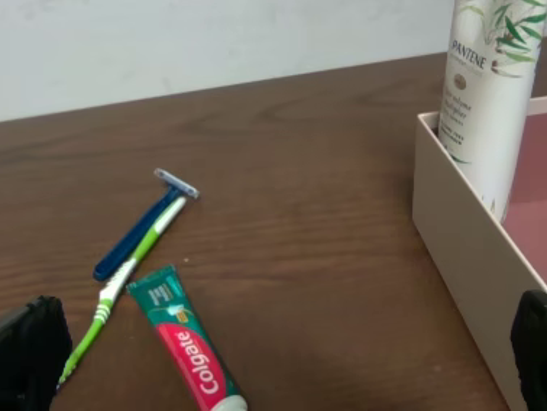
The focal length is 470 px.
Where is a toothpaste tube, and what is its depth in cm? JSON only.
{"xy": [157, 293], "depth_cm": 31.4}
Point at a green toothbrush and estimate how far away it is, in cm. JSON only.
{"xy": [112, 288], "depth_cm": 32.2}
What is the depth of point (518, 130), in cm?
26.6
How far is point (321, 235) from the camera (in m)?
0.362
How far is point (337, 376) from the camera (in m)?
0.263
